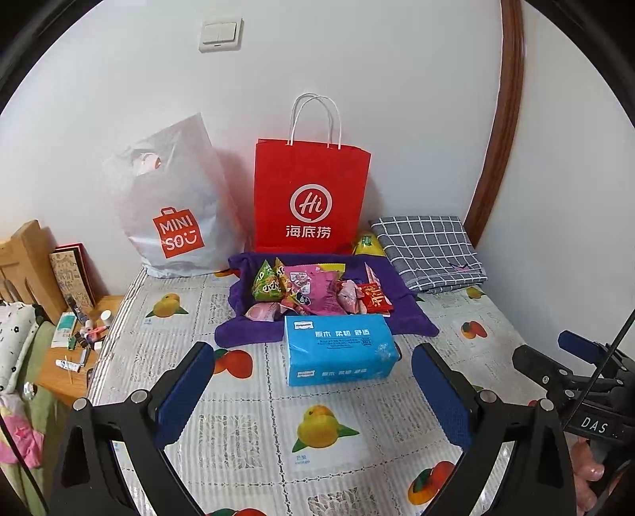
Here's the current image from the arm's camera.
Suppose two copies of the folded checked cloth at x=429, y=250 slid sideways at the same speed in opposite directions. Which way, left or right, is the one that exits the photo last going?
Left

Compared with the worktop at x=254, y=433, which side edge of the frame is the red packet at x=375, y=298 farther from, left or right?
Left

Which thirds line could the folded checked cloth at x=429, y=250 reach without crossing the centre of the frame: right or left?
Right

